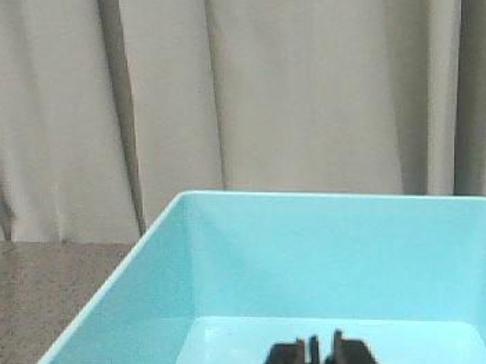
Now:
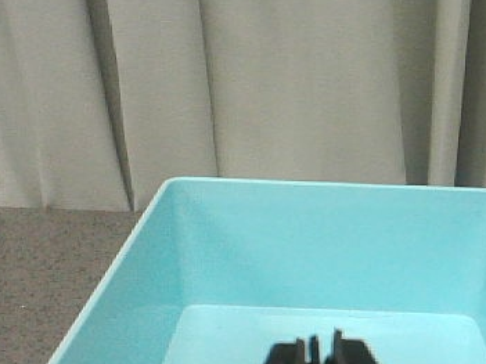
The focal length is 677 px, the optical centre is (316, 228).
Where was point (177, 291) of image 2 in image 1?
[189, 300]
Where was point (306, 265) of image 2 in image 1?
[312, 274]
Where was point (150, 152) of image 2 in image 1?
[162, 186]
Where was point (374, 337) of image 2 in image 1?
[375, 340]
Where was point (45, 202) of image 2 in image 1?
[61, 237]
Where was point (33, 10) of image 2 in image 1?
[57, 54]
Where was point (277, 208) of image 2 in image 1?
[283, 219]
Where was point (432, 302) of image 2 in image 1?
[433, 310]
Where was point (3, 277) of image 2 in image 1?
[21, 297]
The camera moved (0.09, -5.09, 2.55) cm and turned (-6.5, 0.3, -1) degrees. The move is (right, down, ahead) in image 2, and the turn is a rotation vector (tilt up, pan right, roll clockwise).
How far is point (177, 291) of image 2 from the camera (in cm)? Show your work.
Same point in image 1: (189, 300)
Lens distortion: small
With the camera's turn undone = (189, 300) rotated by (6.5, -0.3, 1) degrees = (185, 221)
Shift in y = 221 - 291 = -70 px
Pixels from centre = 221 - 228 = -7 px
Depth = (focal length * move down - pixels from centre * move ahead) / shift = (677 * (-5.09) - (-7) * 2.55) / (-70) = (-3445.93 - (-17.85)) / (-70) = -3428.08 / (-70) = 49.0 cm
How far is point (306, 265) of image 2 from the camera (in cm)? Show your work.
Same point in image 1: (312, 274)
Lens distortion: small
With the camera's turn undone = (312, 274) rotated by (6.5, -0.3, 1) degrees = (308, 197)
Shift in y = 197 - 265 = -68 px
Pixels from centre = 197 - 228 = -31 px
Depth = (focal length * move down - pixels from centre * move ahead) / shift = (677 * (-5.09) - (-31) * 2.55) / (-68) = (-3445.93 - (-79.05)) / (-68) = -3366.88 / (-68) = 49.5 cm
